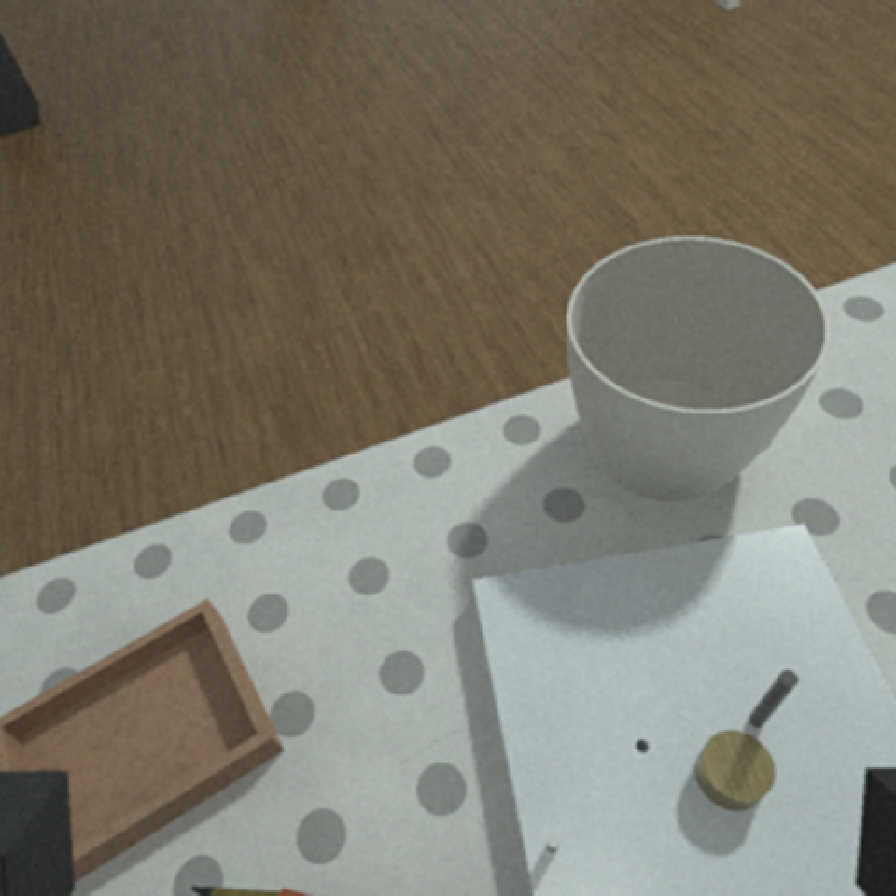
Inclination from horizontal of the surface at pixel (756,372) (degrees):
78
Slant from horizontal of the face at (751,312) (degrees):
83
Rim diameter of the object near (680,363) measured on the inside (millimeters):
99
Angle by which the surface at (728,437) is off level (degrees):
86
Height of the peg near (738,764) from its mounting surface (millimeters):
15
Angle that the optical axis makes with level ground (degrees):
54
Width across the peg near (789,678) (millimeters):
6
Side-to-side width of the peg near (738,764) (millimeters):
23
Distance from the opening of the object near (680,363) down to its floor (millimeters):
81
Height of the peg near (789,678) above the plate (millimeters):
45
